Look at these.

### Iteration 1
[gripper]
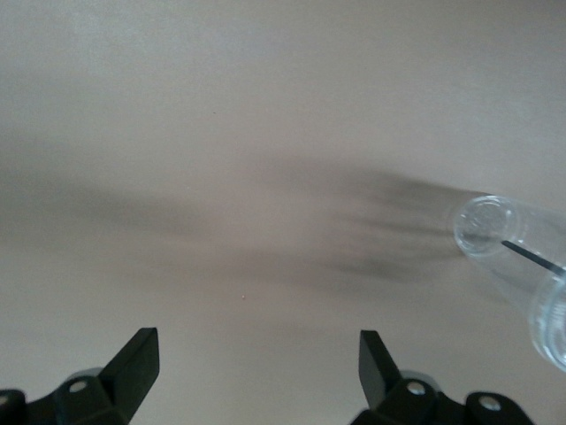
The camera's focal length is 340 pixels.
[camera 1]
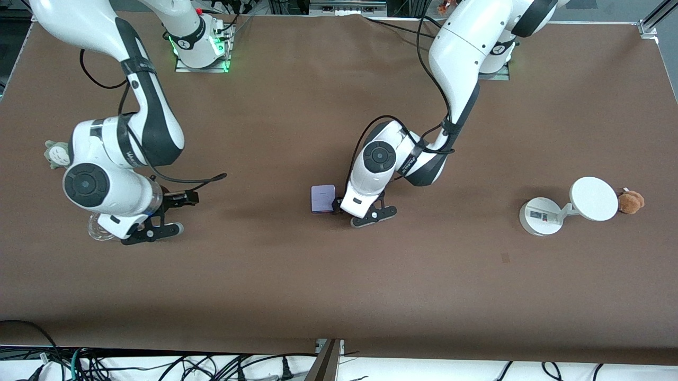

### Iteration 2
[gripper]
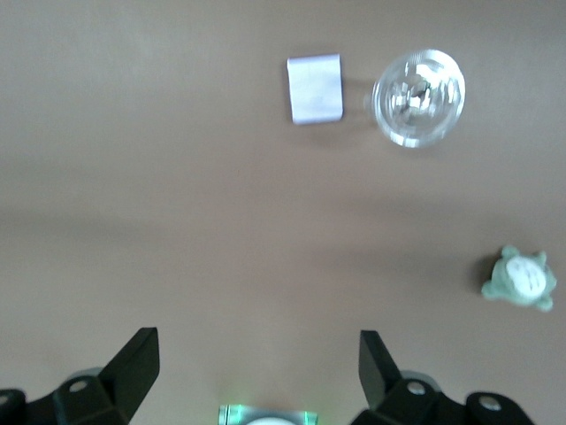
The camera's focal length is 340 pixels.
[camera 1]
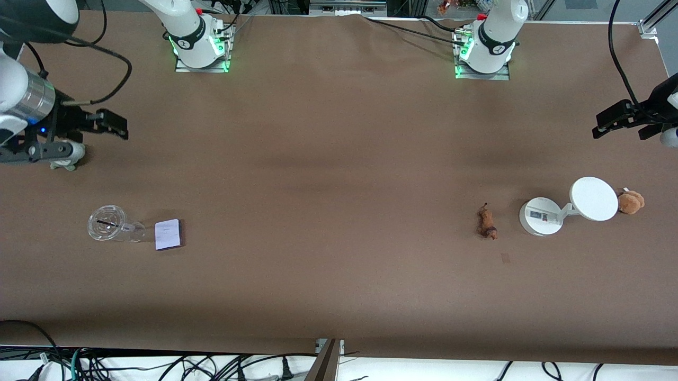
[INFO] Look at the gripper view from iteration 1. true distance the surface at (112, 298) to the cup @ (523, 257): 412 mm
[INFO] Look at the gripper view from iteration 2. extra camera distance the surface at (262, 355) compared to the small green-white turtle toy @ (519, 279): 109 mm
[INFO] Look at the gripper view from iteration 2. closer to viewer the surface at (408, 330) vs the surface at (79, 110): the surface at (79, 110)
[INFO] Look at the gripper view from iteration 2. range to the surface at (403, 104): 382 mm
